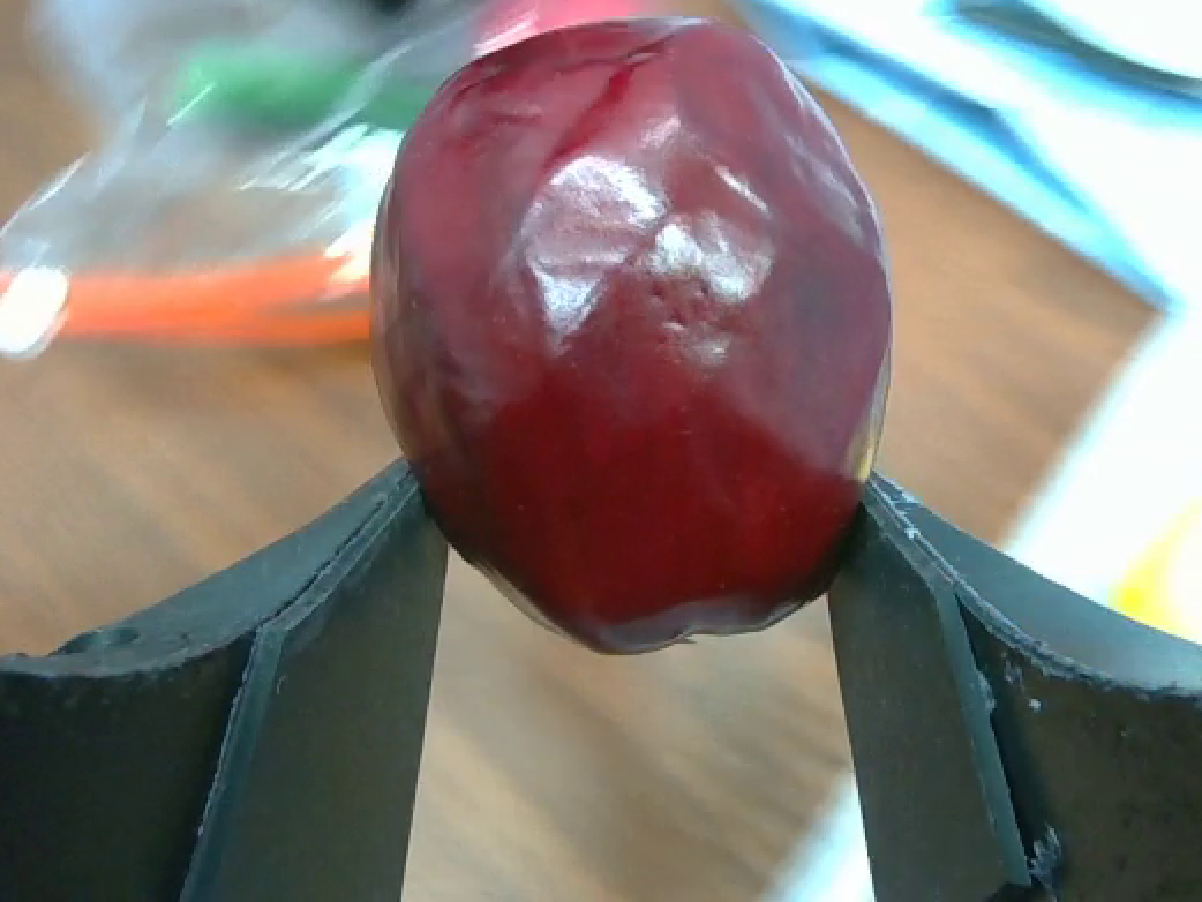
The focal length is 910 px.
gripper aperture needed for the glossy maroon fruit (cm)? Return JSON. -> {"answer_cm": 7.0}
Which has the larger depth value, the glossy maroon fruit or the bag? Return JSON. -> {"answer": "bag"}
